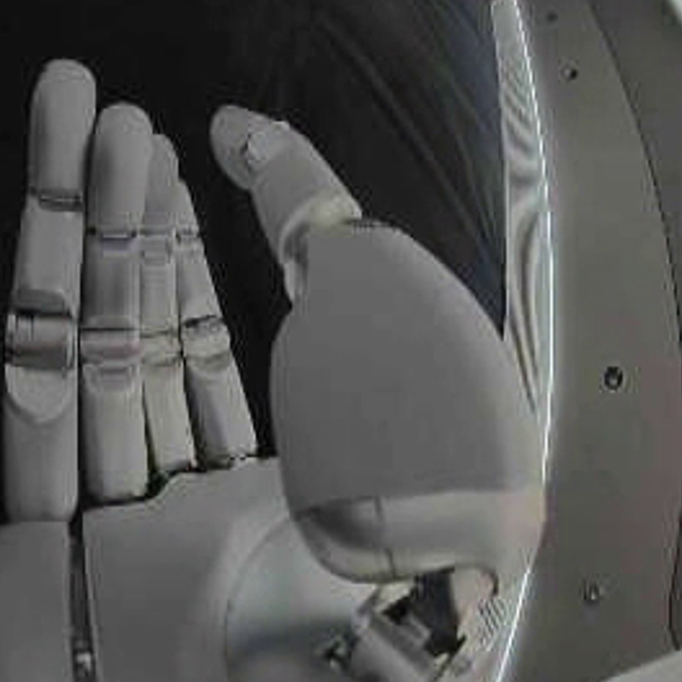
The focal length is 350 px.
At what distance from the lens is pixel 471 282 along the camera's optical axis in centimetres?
128.6

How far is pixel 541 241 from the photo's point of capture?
165.2 centimetres

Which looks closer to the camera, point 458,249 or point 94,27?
point 94,27

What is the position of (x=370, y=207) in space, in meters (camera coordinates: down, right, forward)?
(-0.274, 0.084, 0.884)

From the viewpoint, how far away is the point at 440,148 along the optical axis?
120.6 centimetres

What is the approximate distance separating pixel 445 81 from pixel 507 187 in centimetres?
58.5

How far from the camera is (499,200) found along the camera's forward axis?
62.86 inches

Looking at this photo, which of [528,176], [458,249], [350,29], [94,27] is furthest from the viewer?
[528,176]

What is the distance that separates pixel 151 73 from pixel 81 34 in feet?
0.47

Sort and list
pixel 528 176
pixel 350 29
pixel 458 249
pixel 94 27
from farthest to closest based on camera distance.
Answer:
pixel 528 176 > pixel 458 249 > pixel 350 29 > pixel 94 27

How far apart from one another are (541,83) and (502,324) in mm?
1412

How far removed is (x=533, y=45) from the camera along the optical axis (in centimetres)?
191.2

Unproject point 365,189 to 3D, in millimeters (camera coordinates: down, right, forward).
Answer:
(-312, 72, 876)

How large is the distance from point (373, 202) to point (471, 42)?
1477 millimetres

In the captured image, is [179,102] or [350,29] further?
[350,29]

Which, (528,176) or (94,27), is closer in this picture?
(94,27)

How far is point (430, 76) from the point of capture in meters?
1.22

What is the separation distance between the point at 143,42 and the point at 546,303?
1.82 meters

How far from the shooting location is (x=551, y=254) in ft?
5.44

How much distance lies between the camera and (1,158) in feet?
1.00

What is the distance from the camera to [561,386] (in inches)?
58.62

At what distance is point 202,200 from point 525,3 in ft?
9.35

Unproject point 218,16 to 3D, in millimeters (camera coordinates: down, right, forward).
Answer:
(-554, -240, 570)
